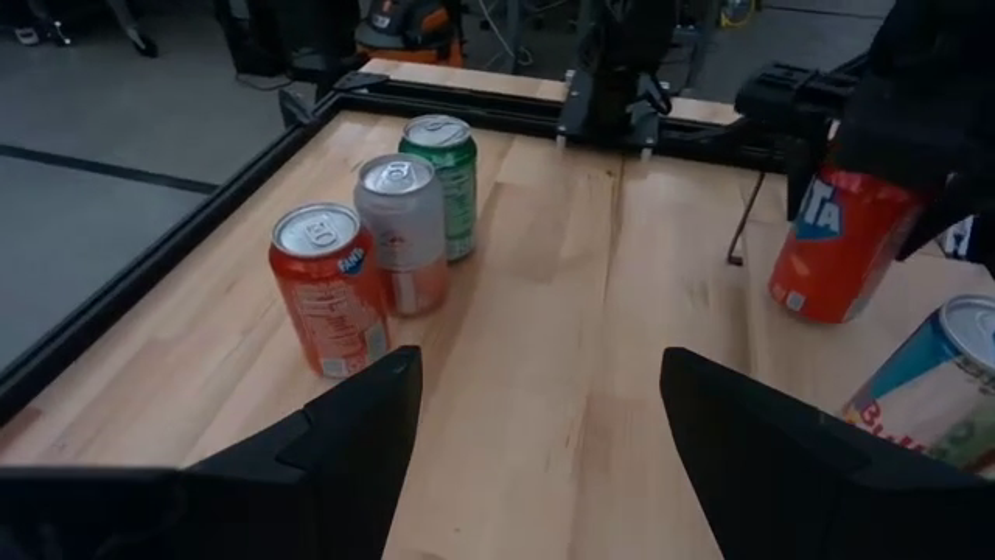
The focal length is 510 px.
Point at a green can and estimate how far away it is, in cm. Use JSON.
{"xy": [437, 139], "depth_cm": 39.6}
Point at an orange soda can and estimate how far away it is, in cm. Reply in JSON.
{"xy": [398, 187], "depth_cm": 35.1}
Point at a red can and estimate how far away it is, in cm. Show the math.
Position in the image: (322, 262)
Edge pixels: (286, 306), (376, 272)
Span in the image = √((376 − 286)² + (306 − 272)²) = 96 px
Real span ≈ 6.1 cm
Distance = focal length × real span ÷ span in the image = 510 × 6.1 ÷ 96 = 32.4 cm
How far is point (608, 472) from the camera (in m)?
0.334
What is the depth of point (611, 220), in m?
0.535
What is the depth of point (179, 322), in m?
0.412
